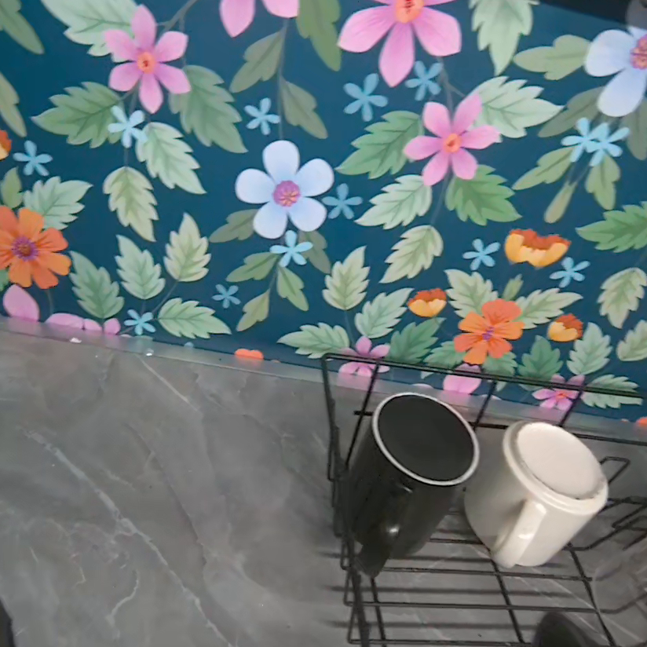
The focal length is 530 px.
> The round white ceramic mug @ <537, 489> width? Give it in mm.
109 mm
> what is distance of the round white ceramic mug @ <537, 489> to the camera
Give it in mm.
391 mm
